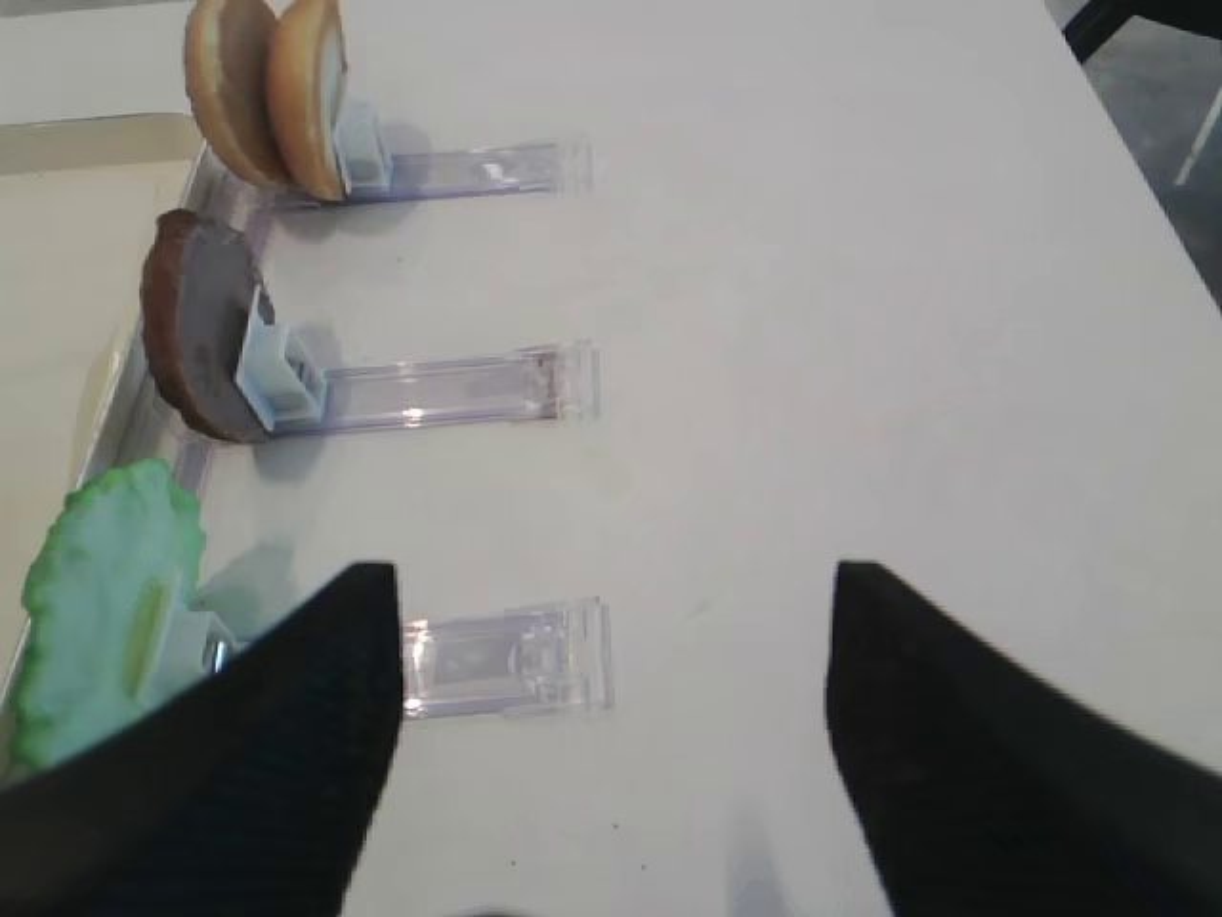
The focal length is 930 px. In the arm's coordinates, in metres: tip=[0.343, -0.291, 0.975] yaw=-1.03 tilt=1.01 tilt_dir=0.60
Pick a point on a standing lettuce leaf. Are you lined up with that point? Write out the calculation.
Standing lettuce leaf: at (107, 610)
Spot straight below the gripper: (667, 902)
Error right in the image ≈ -0.156 m
Error up in the image ≈ 0.065 m
Image right, in the arm's axes = (cos(yaw), sin(yaw)) = (cos(-1.03), sin(-1.03)) = (0.515, -0.857)
Image up, in the arm's axes = (-sin(yaw), cos(yaw)) = (0.857, 0.515)
Move = error right * image right + error up * image up = -0.156 * (0.515, -0.857) + 0.065 * (0.857, 0.515) = (-0.025, 0.167) m
Goal = tip + move = (0.343, -0.291) + (-0.025, 0.167) = (0.318, -0.124) m
Distance to move = sqrt((-0.025)^2 + 0.167^2) = 0.169 m
Lined up (within 0.02 m)? 0.169 >= 0.02, so no
